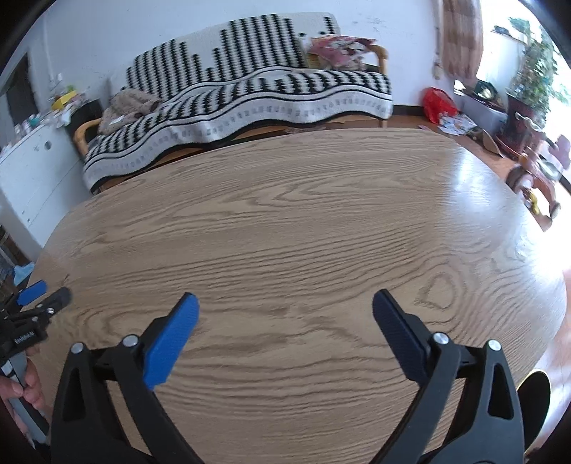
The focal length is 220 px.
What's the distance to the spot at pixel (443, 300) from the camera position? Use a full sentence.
From the lens, the spot at pixel (443, 300) is about 6.6 in away.

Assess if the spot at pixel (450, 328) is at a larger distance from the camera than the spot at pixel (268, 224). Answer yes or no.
No

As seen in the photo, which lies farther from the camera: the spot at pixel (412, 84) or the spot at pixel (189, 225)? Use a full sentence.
Of the pair the spot at pixel (412, 84) and the spot at pixel (189, 225), the one farther out is the spot at pixel (412, 84).

